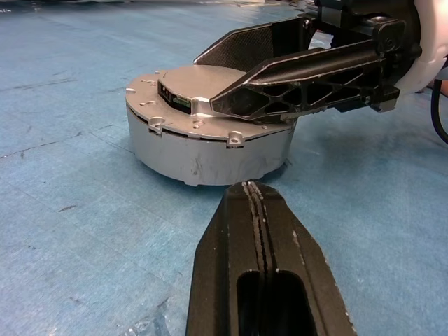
**Question:** Given 20 cm, is the motor housing near column 211, row 143 nearer the camera than that? (yes/no)
**Answer:** Yes.

**Question:** What's the range from the camera to the spot at column 327, row 136? A rough figure will do.
**Answer:** Looks like 21 cm.

**Question:** Find which of the spot at column 266, row 280 and the spot at column 418, row 31 lies farther from the camera.
**Answer:** the spot at column 418, row 31

**Question:** How far does the camera sit from the spot at column 200, row 152? A rough figure will do.
**Answer:** Close to 12 cm.

**Question:** What's nearer the camera in this picture, the spot at column 25, row 304 or the spot at column 397, row 35?
**Answer:** Looks like the spot at column 25, row 304.

**Question:** Estimate the camera's range to the spot at column 109, row 273. A rough figure will do.
**Answer:** It's 10 cm away.

